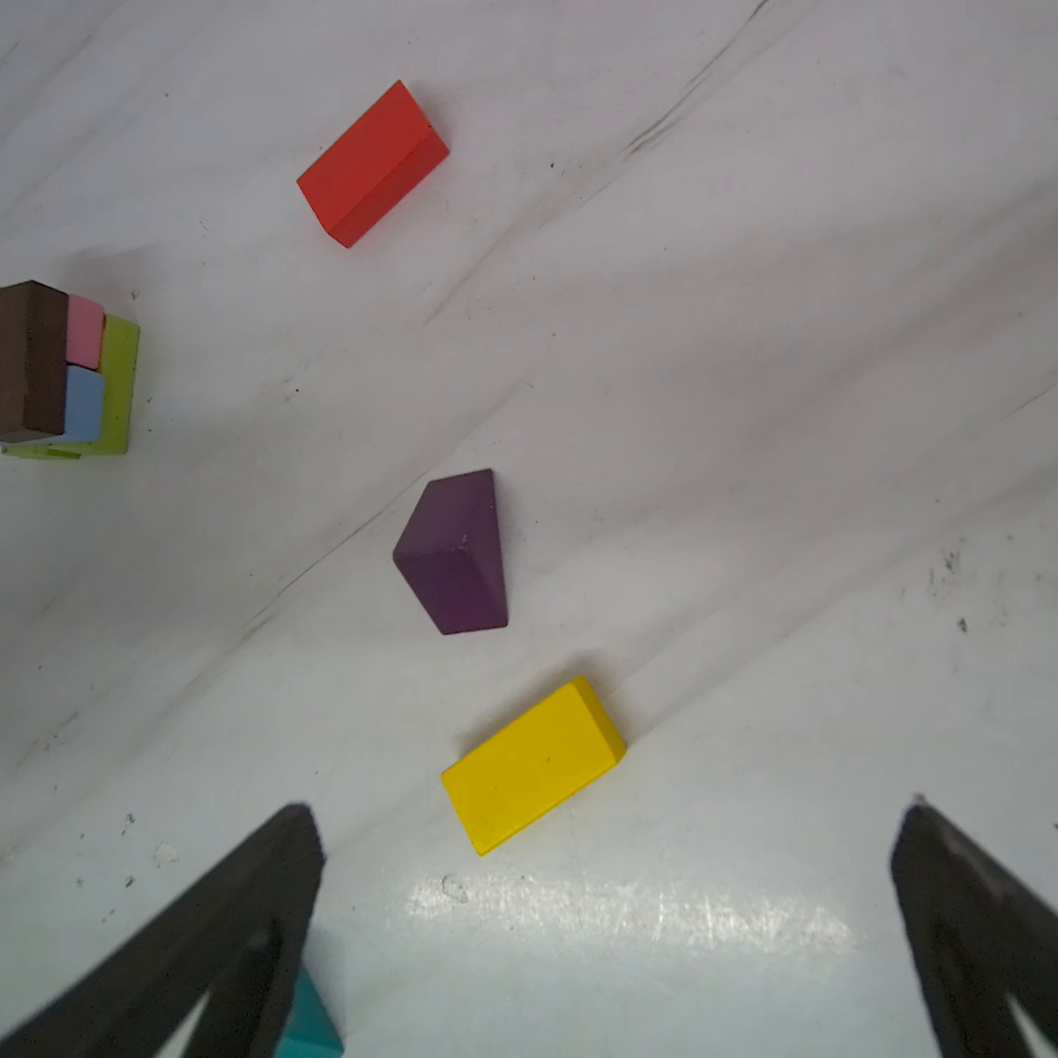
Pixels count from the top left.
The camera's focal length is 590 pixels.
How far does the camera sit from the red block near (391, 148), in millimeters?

244 mm

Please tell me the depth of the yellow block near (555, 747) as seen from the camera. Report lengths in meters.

0.203 m

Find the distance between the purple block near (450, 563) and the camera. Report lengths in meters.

0.207 m

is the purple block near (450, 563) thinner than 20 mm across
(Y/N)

N

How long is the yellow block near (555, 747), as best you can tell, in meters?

0.063 m

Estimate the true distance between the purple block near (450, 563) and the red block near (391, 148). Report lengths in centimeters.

16.4 cm

